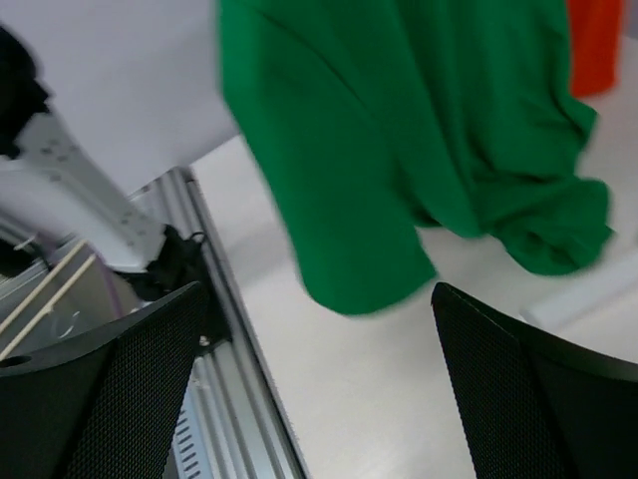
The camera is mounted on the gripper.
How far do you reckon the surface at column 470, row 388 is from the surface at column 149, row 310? Roughly 9.6 centimetres.
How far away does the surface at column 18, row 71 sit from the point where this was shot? About 29.1 centimetres.
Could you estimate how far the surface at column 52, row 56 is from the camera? About 56.3 centimetres.
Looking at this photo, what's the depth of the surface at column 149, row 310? Looks like 11.2 centimetres.
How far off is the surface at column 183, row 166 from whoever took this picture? About 78.1 centimetres.
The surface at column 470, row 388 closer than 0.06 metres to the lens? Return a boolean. false
